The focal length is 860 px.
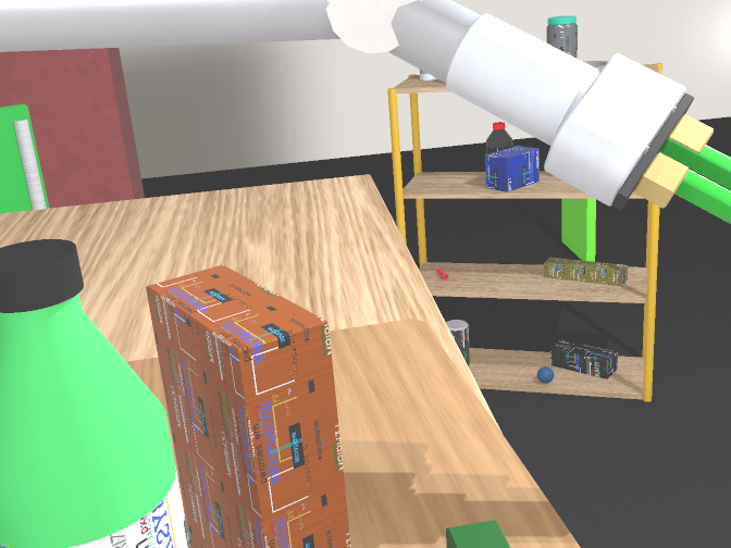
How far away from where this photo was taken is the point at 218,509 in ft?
1.219

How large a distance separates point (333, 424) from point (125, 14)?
0.921ft

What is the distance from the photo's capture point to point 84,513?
25.9 cm

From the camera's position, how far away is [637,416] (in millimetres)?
2063

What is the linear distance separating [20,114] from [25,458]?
168.8 centimetres

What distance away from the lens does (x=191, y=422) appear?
1.214 feet

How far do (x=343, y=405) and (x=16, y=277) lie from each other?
36.0cm

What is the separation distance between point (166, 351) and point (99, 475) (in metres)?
0.118

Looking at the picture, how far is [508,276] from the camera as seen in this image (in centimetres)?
224.5

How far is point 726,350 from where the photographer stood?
2.347 metres

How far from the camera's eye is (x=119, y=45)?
0.501 metres

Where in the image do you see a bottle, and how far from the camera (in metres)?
[63, 420], 0.257 metres

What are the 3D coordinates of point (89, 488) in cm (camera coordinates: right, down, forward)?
(-8.3, 6.5, 25.8)

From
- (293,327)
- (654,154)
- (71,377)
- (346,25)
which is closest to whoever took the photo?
(71,377)

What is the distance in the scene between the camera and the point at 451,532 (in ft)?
1.396

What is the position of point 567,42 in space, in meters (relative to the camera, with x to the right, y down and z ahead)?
(0.464, -0.531, 2.001)

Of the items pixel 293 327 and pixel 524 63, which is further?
pixel 524 63
